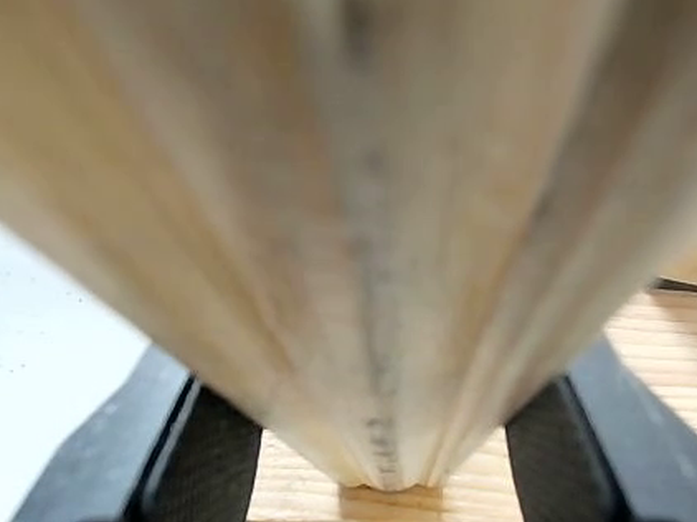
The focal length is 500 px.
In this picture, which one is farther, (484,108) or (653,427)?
(653,427)

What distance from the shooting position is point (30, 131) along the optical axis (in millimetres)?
41

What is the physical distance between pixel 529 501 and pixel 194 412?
0.050 meters

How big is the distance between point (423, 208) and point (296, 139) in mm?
12

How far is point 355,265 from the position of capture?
4.9 centimetres

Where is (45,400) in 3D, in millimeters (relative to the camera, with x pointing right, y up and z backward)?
(-116, -54, -207)

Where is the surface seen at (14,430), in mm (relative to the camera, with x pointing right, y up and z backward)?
(-123, -63, -200)

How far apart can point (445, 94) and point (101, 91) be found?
0.025 meters

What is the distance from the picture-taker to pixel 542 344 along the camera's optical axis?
5.9 centimetres

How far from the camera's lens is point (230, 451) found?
3.05 inches

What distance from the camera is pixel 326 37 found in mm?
34

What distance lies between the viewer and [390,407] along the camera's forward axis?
70mm

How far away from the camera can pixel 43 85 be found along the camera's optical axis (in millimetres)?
38

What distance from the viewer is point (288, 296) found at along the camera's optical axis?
0.054 metres

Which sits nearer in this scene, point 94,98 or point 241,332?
point 94,98

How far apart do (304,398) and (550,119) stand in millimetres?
50

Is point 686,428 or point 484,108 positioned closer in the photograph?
point 484,108

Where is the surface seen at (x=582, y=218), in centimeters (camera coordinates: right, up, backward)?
(2.1, 0.4, -4.3)

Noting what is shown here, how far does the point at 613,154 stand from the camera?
38 millimetres

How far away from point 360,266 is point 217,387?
34 millimetres
